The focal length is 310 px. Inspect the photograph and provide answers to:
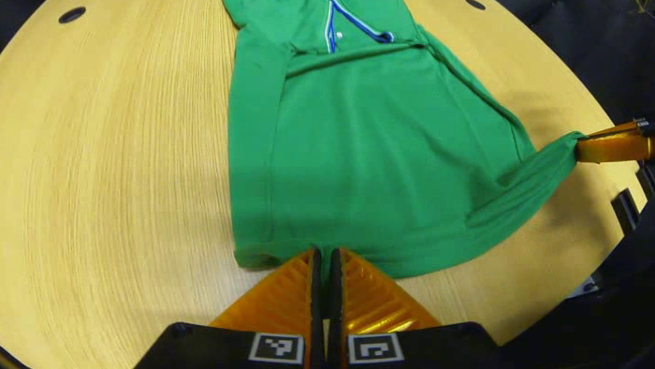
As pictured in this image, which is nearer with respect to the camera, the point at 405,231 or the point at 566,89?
the point at 405,231

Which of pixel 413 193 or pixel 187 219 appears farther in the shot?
pixel 413 193

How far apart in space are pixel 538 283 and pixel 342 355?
0.822 ft

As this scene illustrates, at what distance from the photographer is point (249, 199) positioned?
0.717 feet

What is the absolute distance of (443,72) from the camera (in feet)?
1.069

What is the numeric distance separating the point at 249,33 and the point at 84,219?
0.911 ft

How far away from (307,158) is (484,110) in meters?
0.222

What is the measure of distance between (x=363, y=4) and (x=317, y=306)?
1.512 ft

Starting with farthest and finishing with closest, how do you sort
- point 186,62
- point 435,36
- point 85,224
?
point 435,36
point 186,62
point 85,224

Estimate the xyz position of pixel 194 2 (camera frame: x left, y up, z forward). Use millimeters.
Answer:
(203, 294, 331)

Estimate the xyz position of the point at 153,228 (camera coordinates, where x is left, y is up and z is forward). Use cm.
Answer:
(12.9, -4.3, 19.6)

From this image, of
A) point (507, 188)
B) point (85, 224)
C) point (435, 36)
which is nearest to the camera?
point (85, 224)

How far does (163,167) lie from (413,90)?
0.860 feet

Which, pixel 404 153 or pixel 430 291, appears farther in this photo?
pixel 404 153

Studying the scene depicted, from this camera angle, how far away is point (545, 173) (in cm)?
23.5

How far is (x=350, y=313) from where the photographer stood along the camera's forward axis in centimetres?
10.0

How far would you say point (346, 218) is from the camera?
224 mm

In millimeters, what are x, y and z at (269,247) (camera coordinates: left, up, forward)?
(40, -50, 200)

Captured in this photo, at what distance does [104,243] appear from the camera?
0.180m

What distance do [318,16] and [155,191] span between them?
1.023 feet

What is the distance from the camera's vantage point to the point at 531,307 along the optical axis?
0.209 m

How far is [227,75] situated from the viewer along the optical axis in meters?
0.274

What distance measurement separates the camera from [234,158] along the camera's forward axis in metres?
0.230
